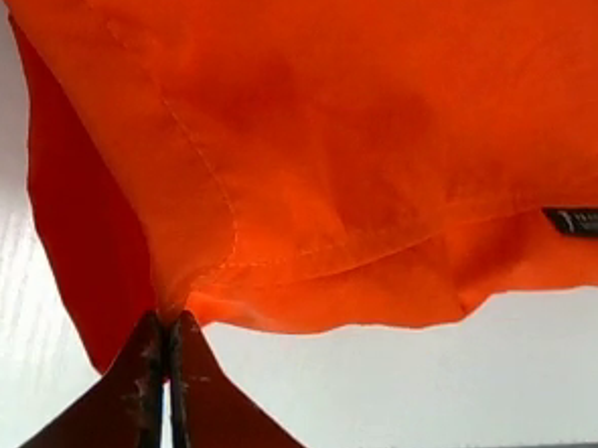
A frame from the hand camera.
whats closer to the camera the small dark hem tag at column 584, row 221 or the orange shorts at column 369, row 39 orange shorts
